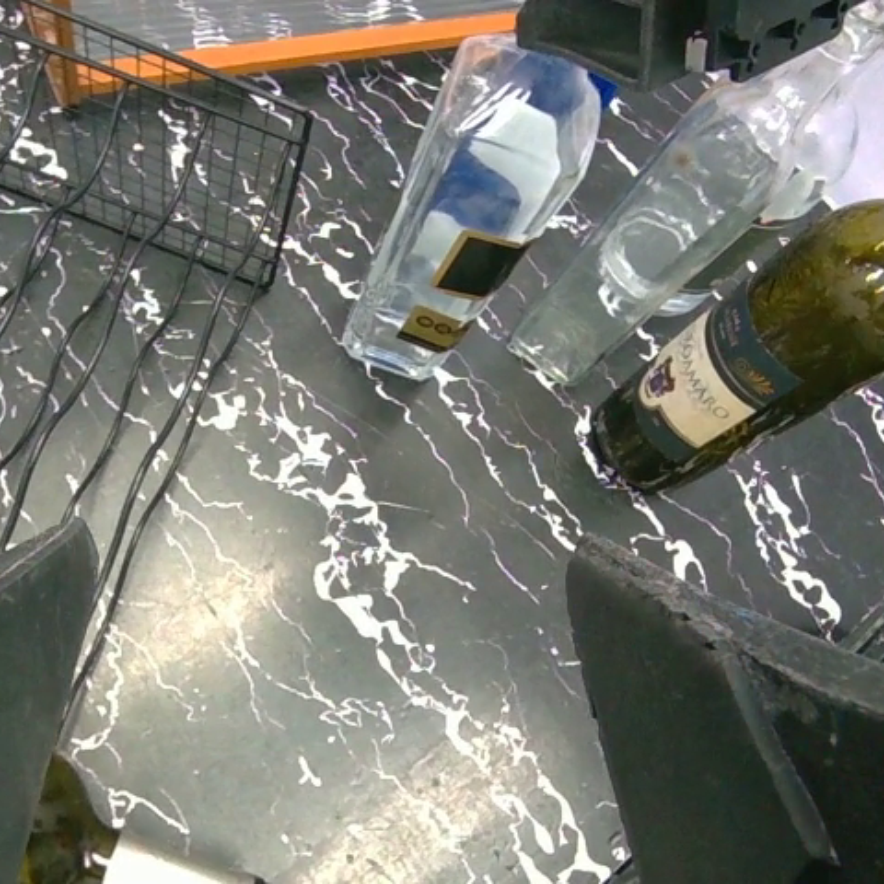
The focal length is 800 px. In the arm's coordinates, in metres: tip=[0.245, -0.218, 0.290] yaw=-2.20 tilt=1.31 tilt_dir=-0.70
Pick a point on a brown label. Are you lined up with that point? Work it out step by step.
Brown label: pixel (430, 330)
Where the gripper would land, going straight down: (198, 706)
Offset right in the picture ≈ 0.104 m
Offset up in the picture ≈ 0.190 m
Picture right, in the arm's axes = (cos(yaw), sin(yaw)) = (cos(-2.20), sin(-2.20)) = (-0.589, -0.808)
Picture up, in the arm's axes = (-sin(yaw), cos(yaw)) = (0.808, -0.589)
Move = offset right · picture right + offset up · picture up = 0.104 · (-0.589, -0.808) + 0.190 · (0.808, -0.589) = (0.092, -0.196) m
New position = tip + move = (0.245, -0.218) + (0.092, -0.196) = (0.337, -0.414) m
Distance to move = √(0.092² + (-0.196)²) = 0.217 m
Lined up (within 0.02 m)? 0.217 ≥ 0.02, so no
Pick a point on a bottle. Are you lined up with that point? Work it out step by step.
Bottle: pixel (853, 299)
Where the gripper would land, going straight down: (198, 706)
Offset right in the picture ≈ 0.245 m
Offset up in the picture ≈ 0.149 m
Picture right, in the arm's axes = (cos(yaw), sin(yaw)) = (cos(-2.20), sin(-2.20)) = (-0.589, -0.808)
Picture up, in the arm's axes = (-sin(yaw), cos(yaw)) = (0.808, -0.589)
Move = offset right · picture right + offset up · picture up = 0.245 · (-0.589, -0.808) + 0.149 · (0.808, -0.589) = (-0.024, -0.286) m
New position = tip + move = (0.245, -0.218) + (-0.024, -0.286) = (0.221, -0.504) m
Distance to move = √((-0.024)² + (-0.286)²) = 0.287 m
Lined up (within 0.02 m)? 0.287 ≥ 0.02, so no
